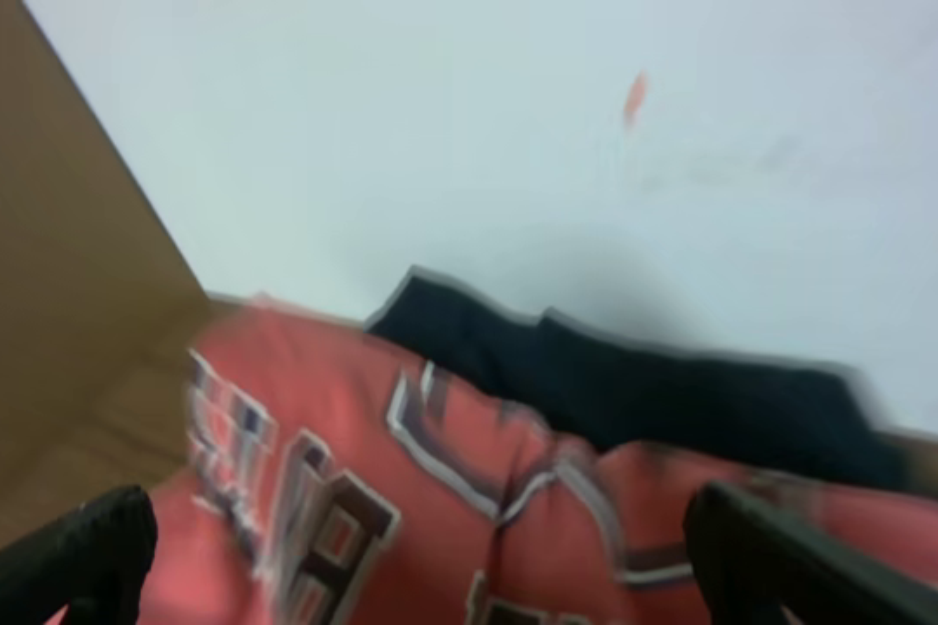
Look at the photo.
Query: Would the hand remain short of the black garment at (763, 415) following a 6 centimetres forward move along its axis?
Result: yes
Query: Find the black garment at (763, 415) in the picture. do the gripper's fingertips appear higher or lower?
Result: lower
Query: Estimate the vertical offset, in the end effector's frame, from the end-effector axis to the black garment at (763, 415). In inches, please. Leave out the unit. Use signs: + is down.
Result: 2.7
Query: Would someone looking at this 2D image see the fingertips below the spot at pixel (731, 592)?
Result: no
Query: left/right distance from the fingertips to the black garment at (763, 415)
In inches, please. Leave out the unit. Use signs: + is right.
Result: 5.6
